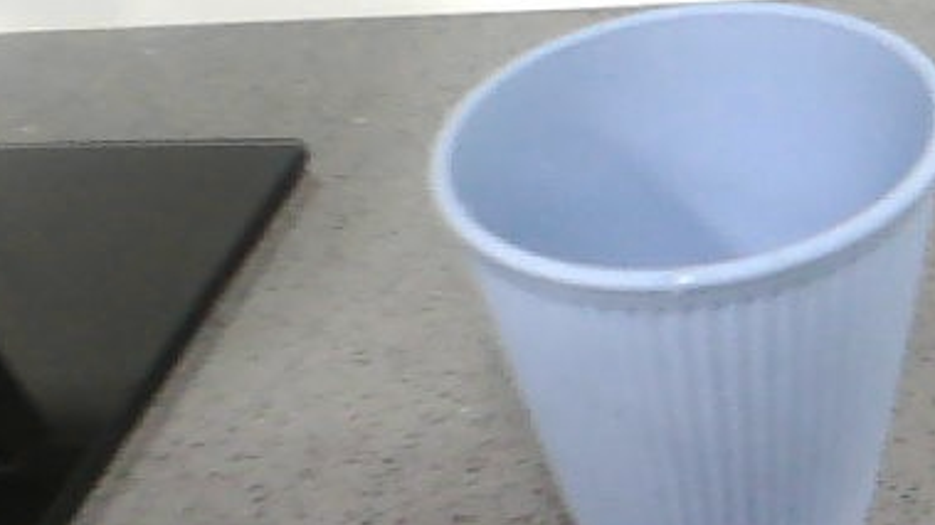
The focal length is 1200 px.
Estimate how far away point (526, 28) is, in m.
0.459
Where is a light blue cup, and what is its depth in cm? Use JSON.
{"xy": [682, 191], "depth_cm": 23.8}
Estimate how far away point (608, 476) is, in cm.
20.3
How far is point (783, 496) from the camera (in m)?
0.206
